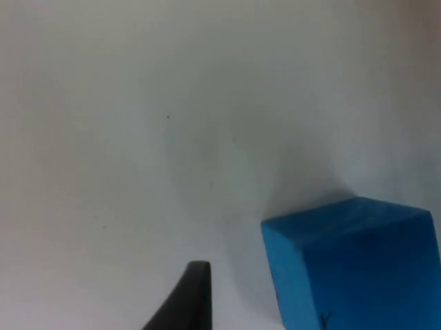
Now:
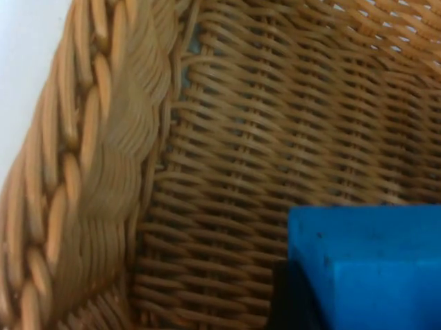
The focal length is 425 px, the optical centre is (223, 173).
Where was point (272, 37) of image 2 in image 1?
out of view
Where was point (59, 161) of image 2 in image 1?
out of view
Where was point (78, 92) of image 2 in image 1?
out of view
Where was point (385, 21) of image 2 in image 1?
out of view
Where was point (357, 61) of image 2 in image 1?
out of view
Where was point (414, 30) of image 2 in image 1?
out of view
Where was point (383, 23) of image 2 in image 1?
out of view
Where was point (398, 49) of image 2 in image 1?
out of view
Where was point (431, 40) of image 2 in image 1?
out of view
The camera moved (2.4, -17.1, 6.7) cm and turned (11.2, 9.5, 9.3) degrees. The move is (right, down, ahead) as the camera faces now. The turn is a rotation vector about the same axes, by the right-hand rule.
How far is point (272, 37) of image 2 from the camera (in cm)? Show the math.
Same point in image 1: out of view, so can't triangulate
Depth by eye ≈ 17.6 cm
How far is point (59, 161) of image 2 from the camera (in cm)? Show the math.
Same point in image 1: out of view, so can't triangulate
Depth by eye ≈ 8.9 cm
